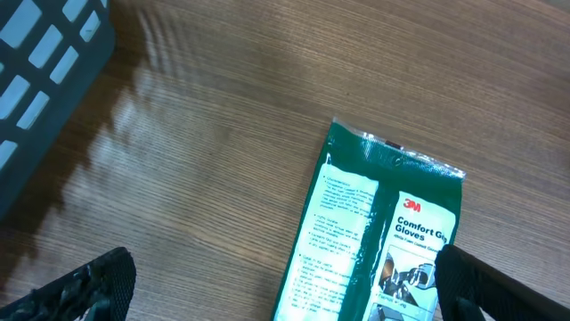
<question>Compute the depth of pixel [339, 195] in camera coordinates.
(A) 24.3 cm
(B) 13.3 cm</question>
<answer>(A) 24.3 cm</answer>
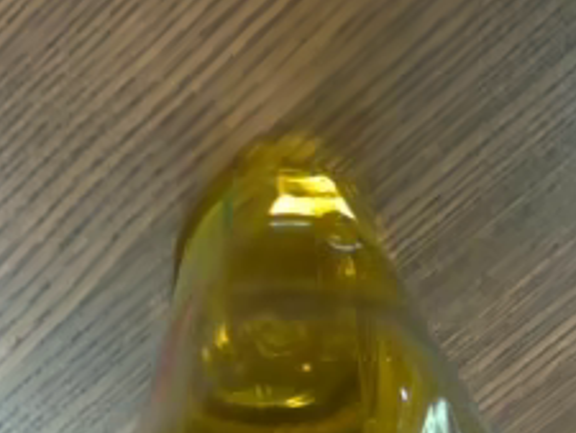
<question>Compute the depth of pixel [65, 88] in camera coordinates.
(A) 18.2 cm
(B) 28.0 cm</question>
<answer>(A) 18.2 cm</answer>
